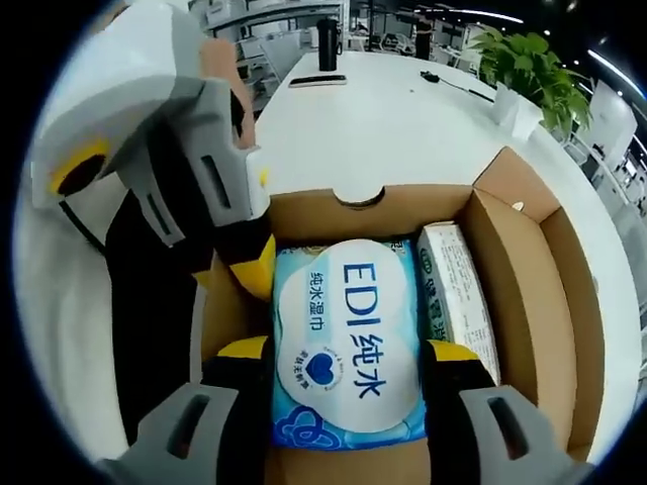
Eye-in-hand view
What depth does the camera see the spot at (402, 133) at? Approximately 12.3 inches.
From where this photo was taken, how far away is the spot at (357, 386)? 3.5 inches from the camera.
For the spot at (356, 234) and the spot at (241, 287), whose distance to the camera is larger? The spot at (356, 234).
